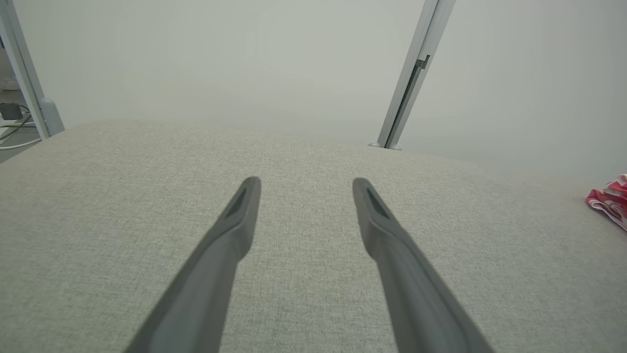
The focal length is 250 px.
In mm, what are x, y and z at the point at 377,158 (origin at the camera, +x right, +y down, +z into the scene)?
(106, -30, 400)

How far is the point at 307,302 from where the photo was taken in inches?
7.26

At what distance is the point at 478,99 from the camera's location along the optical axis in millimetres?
667

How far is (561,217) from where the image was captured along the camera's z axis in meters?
0.329

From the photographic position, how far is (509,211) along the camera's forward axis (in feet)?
1.048

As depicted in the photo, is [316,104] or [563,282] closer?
[563,282]

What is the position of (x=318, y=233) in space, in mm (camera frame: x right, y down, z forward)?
(5, 55, 237)

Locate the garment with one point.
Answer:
(615, 200)

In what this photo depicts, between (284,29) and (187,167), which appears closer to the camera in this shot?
(187,167)

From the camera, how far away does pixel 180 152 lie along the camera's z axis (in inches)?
12.82

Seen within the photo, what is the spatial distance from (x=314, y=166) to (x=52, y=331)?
280 millimetres

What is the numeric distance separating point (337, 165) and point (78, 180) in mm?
305

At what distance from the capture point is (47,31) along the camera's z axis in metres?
0.563

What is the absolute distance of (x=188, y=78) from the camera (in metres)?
0.637

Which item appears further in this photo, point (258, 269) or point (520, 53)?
point (520, 53)

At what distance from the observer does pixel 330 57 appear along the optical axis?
23.99 inches

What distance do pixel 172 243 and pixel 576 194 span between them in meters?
0.625

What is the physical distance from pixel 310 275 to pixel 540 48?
0.816m
